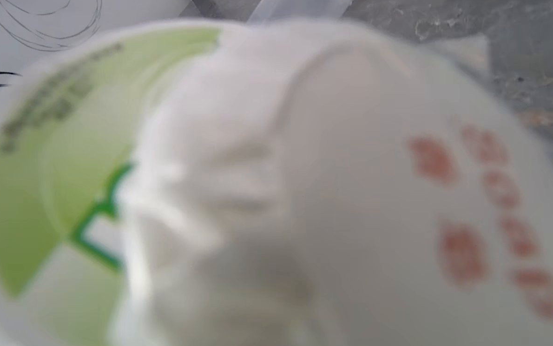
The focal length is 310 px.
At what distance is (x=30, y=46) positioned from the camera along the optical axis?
61.1cm

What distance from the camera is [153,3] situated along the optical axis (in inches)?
29.76

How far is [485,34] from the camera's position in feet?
0.826

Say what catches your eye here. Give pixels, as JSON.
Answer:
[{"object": "green-labelled round tin", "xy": [47, 176]}, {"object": "white wrapped puck", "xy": [327, 220]}]

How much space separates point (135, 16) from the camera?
73.2 cm

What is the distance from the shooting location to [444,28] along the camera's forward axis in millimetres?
278

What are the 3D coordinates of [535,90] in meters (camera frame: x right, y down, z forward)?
(0.171, -0.051, 0.204)

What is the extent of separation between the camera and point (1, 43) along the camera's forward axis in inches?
22.92

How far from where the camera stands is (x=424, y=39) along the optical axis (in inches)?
11.19

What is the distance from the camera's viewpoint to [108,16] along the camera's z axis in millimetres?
694
